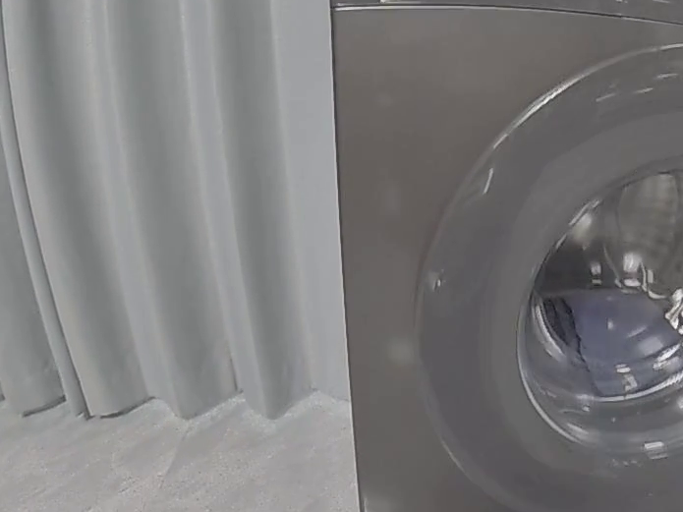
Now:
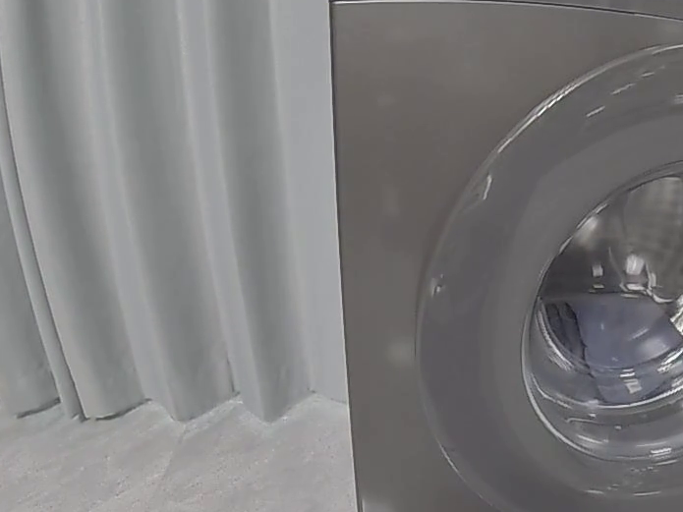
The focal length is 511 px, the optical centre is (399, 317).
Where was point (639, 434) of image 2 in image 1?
[633, 427]
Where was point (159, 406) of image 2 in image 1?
[163, 404]
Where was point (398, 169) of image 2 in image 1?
[397, 168]
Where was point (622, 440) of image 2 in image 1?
[617, 433]
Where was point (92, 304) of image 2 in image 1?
[97, 303]
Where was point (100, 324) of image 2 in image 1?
[105, 324]
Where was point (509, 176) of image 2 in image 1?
[504, 174]
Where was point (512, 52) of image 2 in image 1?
[506, 55]
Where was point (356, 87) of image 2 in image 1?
[356, 90]
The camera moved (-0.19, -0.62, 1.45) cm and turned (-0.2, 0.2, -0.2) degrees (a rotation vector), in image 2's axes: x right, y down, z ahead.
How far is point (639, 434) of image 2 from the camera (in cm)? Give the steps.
Match in image 1: (633, 427)
Lens distortion: too large to triangulate
Estimated depth ≈ 51.0 cm
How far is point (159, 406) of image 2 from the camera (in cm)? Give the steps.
Match in image 1: (163, 404)
Lens distortion: too large to triangulate
Estimated depth ≈ 110.5 cm
